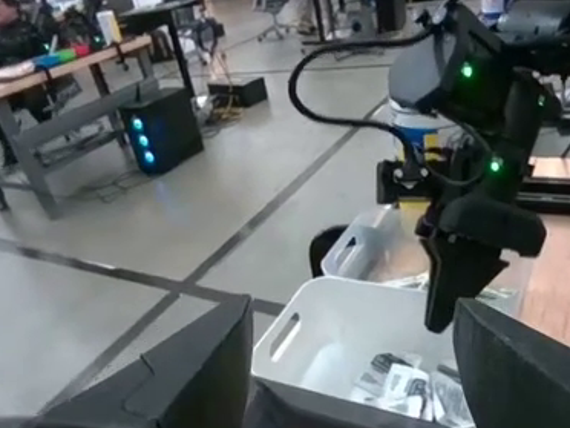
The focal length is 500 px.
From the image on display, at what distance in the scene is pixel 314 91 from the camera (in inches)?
174.25

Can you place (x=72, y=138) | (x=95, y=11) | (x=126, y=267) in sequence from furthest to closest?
(x=72, y=138), (x=95, y=11), (x=126, y=267)

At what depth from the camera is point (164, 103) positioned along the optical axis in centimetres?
346.1

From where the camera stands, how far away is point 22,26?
339.5 centimetres

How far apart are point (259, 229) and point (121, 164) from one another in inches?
69.30

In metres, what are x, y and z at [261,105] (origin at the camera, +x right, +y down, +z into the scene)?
(-0.204, -0.975, 4.557)

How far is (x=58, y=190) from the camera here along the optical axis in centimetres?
364.4

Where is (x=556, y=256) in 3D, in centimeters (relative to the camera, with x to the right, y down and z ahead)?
(32.1, 5.0, 56.1)

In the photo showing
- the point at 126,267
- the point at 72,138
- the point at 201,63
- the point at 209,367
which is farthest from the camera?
the point at 201,63

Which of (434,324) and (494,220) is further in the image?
(434,324)

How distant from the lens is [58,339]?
2086 mm

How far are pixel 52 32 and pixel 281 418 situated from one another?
11.869 feet

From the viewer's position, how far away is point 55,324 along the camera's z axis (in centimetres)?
218.3

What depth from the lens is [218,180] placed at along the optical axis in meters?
3.219

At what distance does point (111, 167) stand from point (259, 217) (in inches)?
66.09

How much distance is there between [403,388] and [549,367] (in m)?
0.385

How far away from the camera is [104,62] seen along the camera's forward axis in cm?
347.4

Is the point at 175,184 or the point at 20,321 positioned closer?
the point at 20,321

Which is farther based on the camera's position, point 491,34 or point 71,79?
point 71,79

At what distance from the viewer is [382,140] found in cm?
322.5

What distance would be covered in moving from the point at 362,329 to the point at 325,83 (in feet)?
14.279

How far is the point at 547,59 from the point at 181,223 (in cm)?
257.0

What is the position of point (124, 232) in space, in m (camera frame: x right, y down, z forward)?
(-0.891, 0.107, 2.841)
